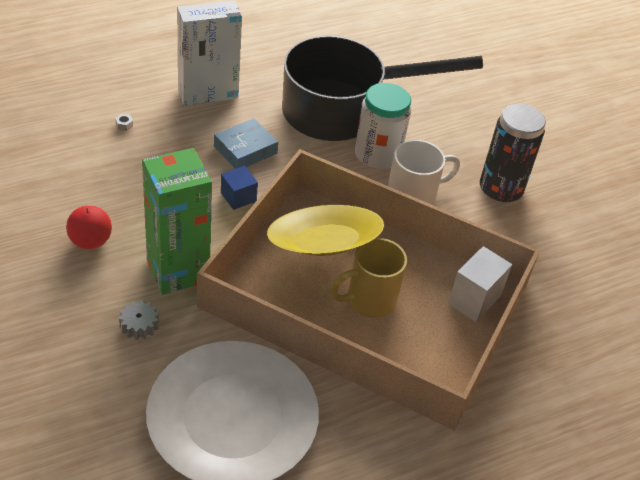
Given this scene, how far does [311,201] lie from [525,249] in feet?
1.134

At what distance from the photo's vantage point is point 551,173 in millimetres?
1689

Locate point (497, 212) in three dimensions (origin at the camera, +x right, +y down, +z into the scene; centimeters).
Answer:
(28.7, -4.4, 161.3)

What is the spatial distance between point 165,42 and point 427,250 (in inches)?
25.87

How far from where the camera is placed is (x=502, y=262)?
1.436 metres

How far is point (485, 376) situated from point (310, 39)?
678mm

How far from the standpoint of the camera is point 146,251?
1.458 metres

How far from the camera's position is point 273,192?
4.950ft

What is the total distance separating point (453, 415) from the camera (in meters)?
1.304

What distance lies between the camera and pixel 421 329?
1.431 metres

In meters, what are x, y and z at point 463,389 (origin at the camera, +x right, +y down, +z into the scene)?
(0.197, 0.205, 1.367)

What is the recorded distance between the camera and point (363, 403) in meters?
1.340

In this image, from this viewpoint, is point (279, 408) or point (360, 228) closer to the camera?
point (279, 408)

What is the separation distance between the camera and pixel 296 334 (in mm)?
1352

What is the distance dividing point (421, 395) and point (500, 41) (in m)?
0.886

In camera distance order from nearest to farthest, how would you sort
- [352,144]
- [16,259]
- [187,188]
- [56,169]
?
[187,188]
[16,259]
[56,169]
[352,144]

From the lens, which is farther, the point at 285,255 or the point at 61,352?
the point at 285,255
